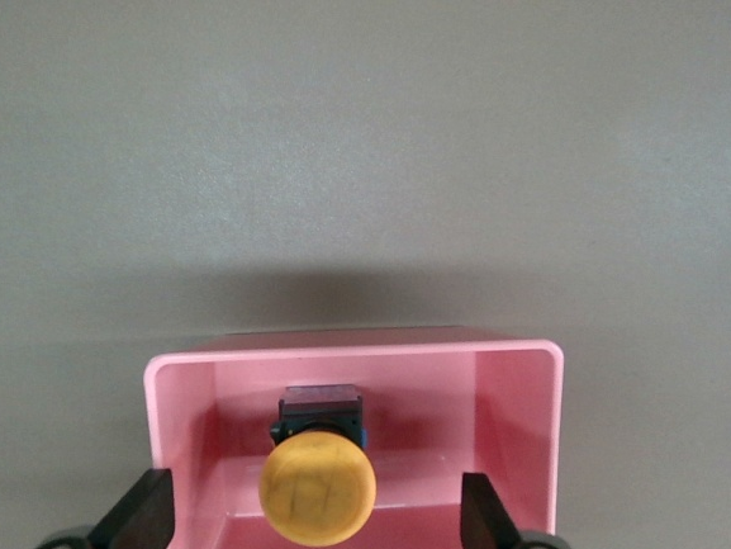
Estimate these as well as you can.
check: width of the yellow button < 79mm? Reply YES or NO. YES
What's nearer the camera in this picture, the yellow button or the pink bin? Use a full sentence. Weighing the yellow button against the pink bin for camera distance, the nearer is the yellow button.
